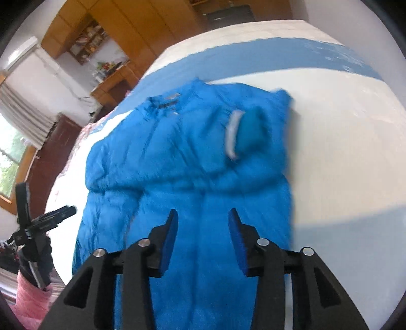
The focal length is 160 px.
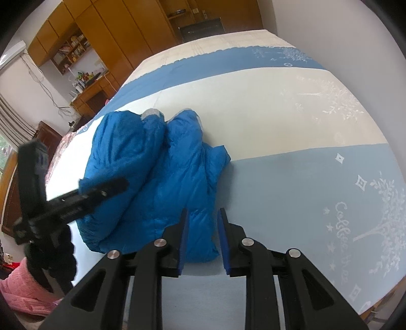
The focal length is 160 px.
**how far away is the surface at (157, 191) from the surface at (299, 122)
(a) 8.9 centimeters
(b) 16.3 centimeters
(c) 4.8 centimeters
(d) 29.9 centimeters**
d

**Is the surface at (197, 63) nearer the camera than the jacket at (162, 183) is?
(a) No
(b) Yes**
a

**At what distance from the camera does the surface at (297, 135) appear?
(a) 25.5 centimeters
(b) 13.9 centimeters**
a

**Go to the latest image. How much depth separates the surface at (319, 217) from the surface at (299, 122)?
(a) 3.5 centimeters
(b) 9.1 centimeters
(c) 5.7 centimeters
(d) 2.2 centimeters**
b

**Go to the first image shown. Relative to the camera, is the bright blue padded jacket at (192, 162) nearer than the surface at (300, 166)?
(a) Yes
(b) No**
b

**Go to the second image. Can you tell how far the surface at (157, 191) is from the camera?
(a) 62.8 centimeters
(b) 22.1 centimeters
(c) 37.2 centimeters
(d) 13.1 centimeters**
b

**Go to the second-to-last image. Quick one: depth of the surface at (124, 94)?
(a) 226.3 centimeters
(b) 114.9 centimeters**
a

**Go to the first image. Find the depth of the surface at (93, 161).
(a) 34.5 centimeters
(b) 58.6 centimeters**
a

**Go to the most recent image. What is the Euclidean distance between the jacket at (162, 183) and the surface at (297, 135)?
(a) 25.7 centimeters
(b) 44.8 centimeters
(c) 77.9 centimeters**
a

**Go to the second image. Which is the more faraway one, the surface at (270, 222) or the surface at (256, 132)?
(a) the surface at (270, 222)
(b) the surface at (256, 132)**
b

